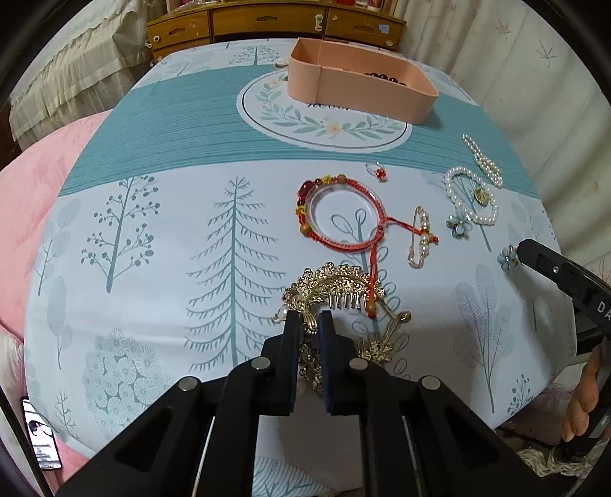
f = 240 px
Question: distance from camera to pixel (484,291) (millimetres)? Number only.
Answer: 150

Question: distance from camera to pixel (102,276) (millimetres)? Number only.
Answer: 130

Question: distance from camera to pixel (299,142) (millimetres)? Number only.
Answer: 189

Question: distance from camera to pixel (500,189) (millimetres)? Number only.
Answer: 202

